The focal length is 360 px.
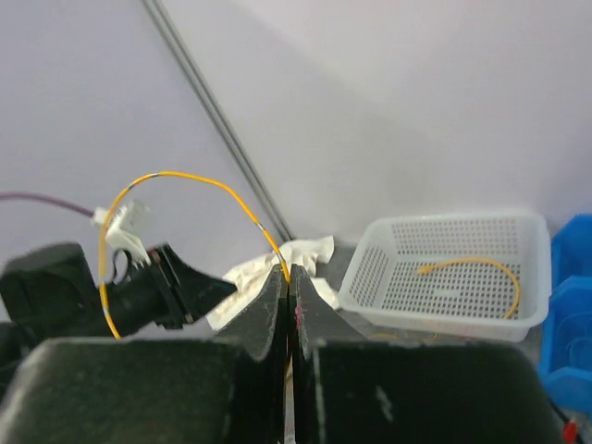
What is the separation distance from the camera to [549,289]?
53.7cm

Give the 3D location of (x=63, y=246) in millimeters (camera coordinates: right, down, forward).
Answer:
(-228, 23, 353)

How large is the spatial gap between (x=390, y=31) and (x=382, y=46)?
28 millimetres

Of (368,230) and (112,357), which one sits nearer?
(112,357)

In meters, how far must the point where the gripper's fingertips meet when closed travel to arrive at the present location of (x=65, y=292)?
0.28

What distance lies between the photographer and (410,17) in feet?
1.85

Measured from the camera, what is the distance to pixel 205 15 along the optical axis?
765 millimetres

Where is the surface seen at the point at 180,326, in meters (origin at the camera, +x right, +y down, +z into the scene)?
(-0.130, 0.119, 0.414)

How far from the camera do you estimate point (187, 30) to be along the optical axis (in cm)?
81.8

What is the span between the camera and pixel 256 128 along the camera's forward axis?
0.91m

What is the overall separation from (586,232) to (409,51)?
433 millimetres

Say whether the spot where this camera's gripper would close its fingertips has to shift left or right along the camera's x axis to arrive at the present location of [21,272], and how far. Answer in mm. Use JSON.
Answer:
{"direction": "left", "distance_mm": 239}

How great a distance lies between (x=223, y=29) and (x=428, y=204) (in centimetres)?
58.2

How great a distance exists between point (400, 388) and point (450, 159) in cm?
73.1

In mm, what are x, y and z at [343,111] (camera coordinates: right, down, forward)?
(102, -229, 744)

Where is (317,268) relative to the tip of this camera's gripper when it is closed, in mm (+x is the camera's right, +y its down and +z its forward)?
(65, 103, 827)

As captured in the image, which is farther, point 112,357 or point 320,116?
point 320,116

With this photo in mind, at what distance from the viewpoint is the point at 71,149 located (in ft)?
2.31

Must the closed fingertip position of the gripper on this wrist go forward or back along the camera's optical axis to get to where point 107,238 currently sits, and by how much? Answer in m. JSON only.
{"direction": "forward", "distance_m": 0.250}

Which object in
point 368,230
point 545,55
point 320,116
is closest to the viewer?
point 545,55

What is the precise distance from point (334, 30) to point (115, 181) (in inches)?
21.18

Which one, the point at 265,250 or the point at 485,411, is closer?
the point at 485,411

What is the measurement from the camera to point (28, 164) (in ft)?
2.14

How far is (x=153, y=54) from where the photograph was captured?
0.82 meters

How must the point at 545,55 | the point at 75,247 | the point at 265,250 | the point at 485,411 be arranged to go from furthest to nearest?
the point at 265,250, the point at 545,55, the point at 75,247, the point at 485,411

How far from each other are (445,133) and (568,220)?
0.885 feet

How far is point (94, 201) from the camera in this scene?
0.74 meters
